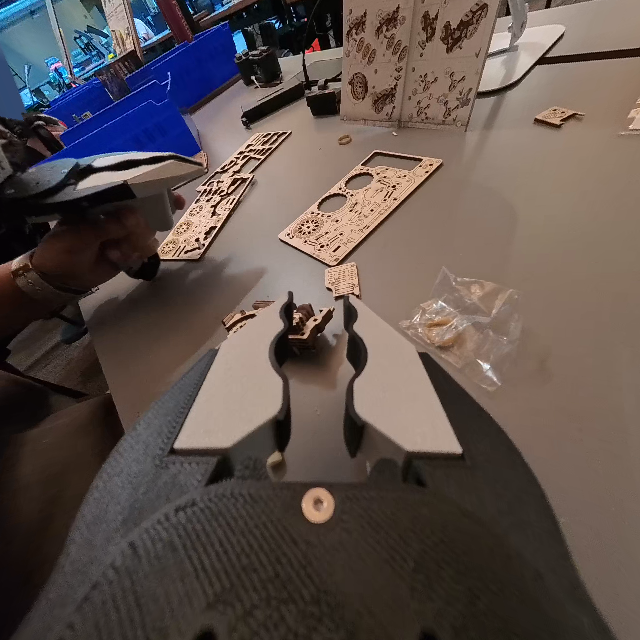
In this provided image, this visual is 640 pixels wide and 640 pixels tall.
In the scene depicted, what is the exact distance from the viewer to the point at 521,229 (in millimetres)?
200

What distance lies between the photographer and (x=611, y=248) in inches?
6.74

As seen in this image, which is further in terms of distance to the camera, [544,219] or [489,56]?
[489,56]

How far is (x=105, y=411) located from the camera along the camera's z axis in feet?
0.779

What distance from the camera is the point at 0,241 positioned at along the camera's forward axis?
727 millimetres

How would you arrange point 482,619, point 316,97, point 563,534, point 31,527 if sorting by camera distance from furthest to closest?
1. point 316,97
2. point 31,527
3. point 563,534
4. point 482,619

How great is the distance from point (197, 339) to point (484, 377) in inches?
8.97

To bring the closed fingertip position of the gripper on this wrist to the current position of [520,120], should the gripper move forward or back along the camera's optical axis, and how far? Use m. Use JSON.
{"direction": "forward", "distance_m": 0.119}

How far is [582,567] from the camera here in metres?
0.106

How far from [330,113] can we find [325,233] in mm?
300

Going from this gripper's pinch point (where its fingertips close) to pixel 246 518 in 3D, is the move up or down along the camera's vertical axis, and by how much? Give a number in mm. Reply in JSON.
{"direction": "down", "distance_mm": 50}

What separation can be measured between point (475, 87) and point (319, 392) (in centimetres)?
33.3

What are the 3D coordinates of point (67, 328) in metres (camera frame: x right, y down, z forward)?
(-1.575, 0.055, 1.677)

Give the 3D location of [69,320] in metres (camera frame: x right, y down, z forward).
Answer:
(-1.548, 0.003, 1.659)

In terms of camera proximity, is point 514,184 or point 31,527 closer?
point 31,527

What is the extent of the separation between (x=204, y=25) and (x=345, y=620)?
146.49 inches

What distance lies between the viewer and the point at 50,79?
3.764 meters

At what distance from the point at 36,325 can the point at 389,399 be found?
2.744 meters

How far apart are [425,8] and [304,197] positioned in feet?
0.699

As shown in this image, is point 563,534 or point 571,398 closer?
point 563,534

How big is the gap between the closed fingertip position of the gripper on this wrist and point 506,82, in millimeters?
376

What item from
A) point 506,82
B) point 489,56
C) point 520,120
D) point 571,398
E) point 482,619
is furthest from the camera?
point 489,56

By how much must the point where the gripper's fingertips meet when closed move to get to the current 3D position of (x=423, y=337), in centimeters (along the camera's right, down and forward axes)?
(6.8, 2.6, 2.6)

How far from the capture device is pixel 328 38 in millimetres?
2081

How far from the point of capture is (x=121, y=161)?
24.6cm

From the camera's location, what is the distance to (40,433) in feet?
0.710

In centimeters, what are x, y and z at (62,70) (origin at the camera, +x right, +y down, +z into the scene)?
(-365.6, -353.8, 381.2)
